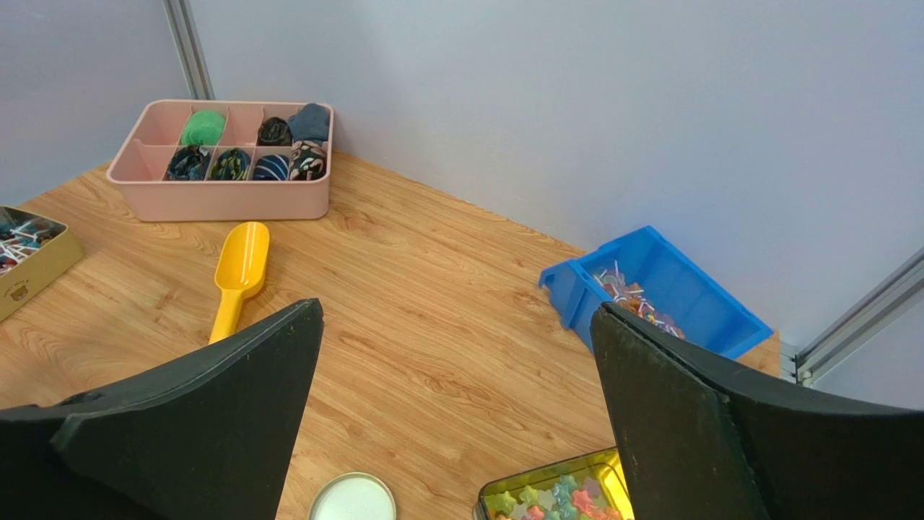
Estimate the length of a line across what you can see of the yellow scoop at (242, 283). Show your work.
Real size ≈ 6.1 cm
Opposite edges: (214, 280), (262, 286)
Size in the image = √((262 − 214)² + (286 − 280)²) = 48 px
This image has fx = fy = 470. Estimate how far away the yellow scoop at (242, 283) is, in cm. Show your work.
Distance = focal length × real size ÷ size in the image = 470 × 6.1 ÷ 48 = 59.7 cm
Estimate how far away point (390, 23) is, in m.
0.685
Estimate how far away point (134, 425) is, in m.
0.065
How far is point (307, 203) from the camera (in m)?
0.721
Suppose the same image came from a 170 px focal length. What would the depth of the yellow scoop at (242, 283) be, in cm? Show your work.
Distance = focal length × real size ÷ size in the image = 170 × 6.1 ÷ 48 = 21.6 cm
